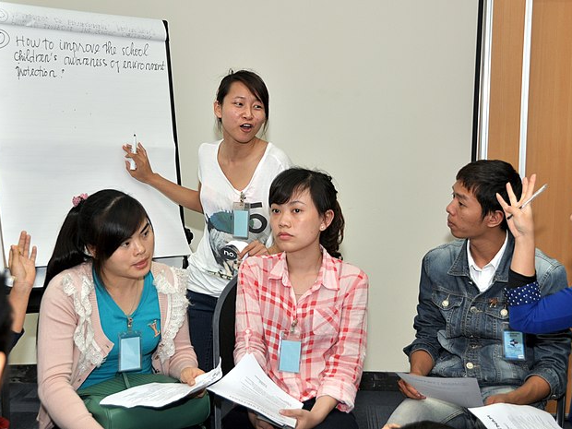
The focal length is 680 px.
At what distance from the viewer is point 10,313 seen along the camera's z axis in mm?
1103

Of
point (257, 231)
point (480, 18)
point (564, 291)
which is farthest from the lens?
point (480, 18)

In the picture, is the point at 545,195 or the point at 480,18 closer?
the point at 545,195

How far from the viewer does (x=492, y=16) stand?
3583 millimetres

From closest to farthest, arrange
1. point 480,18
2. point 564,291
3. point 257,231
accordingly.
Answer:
1. point 564,291
2. point 257,231
3. point 480,18

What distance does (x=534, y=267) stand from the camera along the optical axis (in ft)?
7.17

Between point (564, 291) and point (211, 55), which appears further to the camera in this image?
point (211, 55)

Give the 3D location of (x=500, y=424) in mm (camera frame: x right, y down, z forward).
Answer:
(568, 557, 1785)

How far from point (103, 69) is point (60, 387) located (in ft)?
5.26

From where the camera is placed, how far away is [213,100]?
4.07m

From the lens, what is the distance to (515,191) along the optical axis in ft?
8.07

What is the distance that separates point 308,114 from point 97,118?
4.58 ft

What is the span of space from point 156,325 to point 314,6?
240cm

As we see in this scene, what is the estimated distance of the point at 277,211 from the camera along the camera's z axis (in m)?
2.46

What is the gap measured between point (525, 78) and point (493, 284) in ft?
4.03

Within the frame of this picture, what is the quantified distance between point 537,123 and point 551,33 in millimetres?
394

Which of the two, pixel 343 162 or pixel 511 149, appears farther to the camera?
pixel 343 162

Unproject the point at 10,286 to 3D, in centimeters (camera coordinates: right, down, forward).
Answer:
(-113, 29, 280)

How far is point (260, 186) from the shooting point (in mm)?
2799

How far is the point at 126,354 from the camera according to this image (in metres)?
2.19

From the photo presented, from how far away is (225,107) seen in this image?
286 centimetres

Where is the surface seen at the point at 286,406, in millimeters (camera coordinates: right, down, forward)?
(2, 587, 2075)

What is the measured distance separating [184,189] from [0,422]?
1415 millimetres
